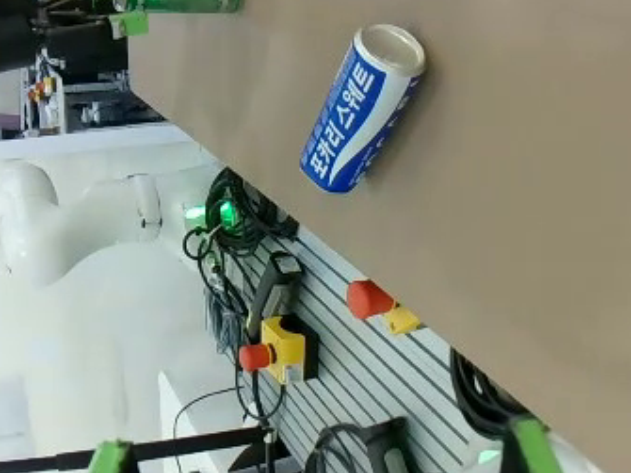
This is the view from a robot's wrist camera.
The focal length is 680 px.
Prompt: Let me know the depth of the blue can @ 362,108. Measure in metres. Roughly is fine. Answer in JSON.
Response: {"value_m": 0.46}

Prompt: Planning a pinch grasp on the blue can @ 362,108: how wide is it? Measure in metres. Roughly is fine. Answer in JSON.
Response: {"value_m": 0.05}

